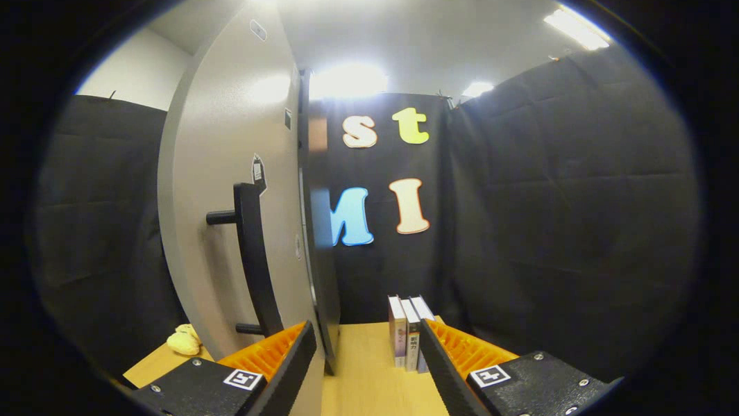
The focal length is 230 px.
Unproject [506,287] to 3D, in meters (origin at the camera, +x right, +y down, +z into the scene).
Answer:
(0.533, 0.337, 0.712)

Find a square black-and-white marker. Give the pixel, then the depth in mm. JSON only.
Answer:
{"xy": [490, 376], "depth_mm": 54}

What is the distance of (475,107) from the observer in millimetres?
922

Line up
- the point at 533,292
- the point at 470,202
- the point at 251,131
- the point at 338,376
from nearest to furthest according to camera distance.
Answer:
the point at 251,131 < the point at 338,376 < the point at 533,292 < the point at 470,202

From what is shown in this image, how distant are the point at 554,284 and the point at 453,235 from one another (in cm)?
55.4

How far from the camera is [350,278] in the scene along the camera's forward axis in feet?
3.184

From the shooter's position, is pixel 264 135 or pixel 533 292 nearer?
pixel 264 135

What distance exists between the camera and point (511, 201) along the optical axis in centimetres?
75.2

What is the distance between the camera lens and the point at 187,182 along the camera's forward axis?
0.365 feet

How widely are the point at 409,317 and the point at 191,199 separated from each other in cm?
51.9

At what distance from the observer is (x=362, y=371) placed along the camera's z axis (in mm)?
512

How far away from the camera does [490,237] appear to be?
0.828m

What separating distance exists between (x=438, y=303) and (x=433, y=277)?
162 mm

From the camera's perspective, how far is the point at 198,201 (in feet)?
0.404

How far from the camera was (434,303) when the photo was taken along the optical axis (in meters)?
0.979

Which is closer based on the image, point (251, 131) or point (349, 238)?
point (251, 131)

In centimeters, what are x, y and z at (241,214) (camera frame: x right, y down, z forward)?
(-8.5, 0.4, 13.5)

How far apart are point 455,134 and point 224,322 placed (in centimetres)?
120.4
